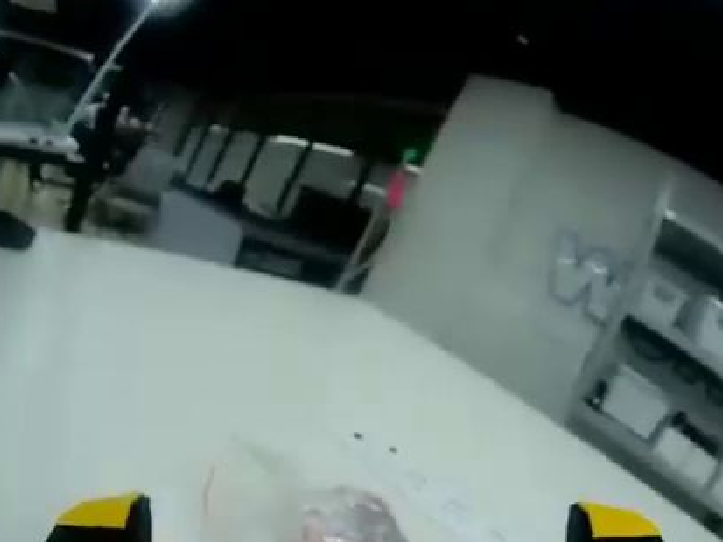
Looking through the camera, the point at (375, 158) is about 3.54 metres away.
Looking through the camera, the point at (408, 354) is about 0.69 metres away.
Looking through the camera, the point at (485, 177) is about 2.57 metres away.
Looking through the camera, the point at (214, 168) is about 4.62 metres away.
Looking through the camera, the point at (589, 119) is about 2.38 metres away.
